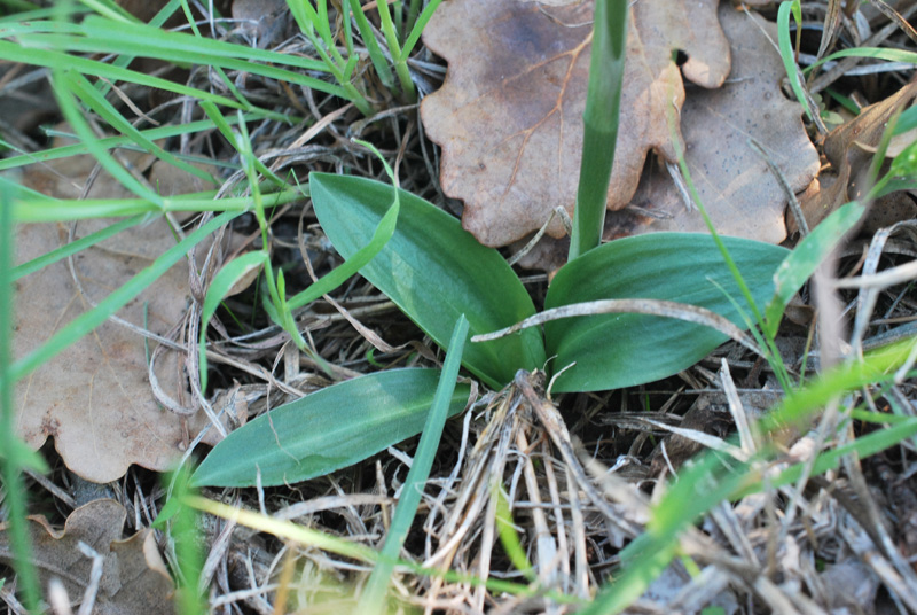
- Need depth of the broad green leaf located at (327, 429) from the camera. Use cm.
- Roughly 20.0 cm.
- What's the range from the camera to the dry plant debris located at (114, 352) in cm?
- Roughly 22.8 cm.
- How far is the green grass blade located at (138, 205) from me, looking through this camera in cm?
- Roughly 16.0 cm.
- what depth is pixel (680, 39) at
Use cm.
- Roughly 22.1 cm.
